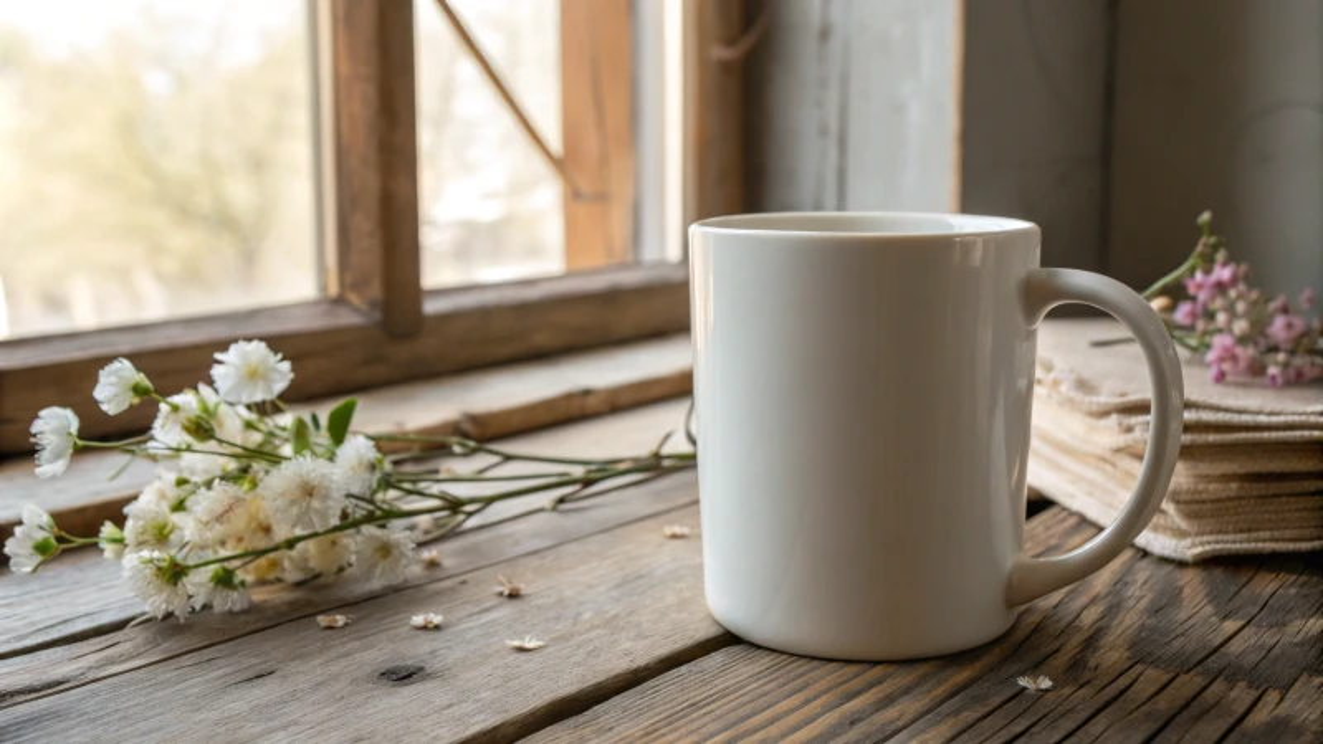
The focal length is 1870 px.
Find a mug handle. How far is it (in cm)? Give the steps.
Pixel: (1158, 437)
Endpoints: (1092, 572), (1118, 281)
Span in pixels = sqrt((1118 - 1092)**2 + (572 - 281)**2) = 292 px
Real span ~ 6.7 cm
Depth = focal length * real span / span in pixels = 1870 * 6.7 / 292 = 42.9 cm
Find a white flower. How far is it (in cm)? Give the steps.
Pixel: (250, 372)
Endpoints: (212, 372), (293, 374)
Span in pixels = sqrt((293 - 212)**2 + (374 - 372)**2) = 81 px
Real span ~ 2.0 cm
Depth = focal length * real span / span in pixels = 1870 * 2.0 / 81 = 46.2 cm
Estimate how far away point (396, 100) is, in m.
0.625
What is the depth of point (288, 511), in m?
0.457
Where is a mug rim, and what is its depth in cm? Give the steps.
Pixel: (819, 232)
Endpoints: (690, 225), (1037, 225)
Span in pixels = 1037 - 690 = 347 px
Real span ~ 8.7 cm
Depth = focal length * real span / span in pixels = 1870 * 8.7 / 347 = 46.9 cm
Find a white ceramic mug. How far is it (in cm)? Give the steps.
Pixel: (885, 425)
Endpoints: (878, 657), (895, 214)
Span in pixels = sqrt((895 - 878)**2 + (657 - 214)**2) = 443 px
Real span ~ 10.1 cm
Depth = focal length * real span / span in pixels = 1870 * 10.1 / 443 = 42.6 cm
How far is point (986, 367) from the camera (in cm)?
42.2
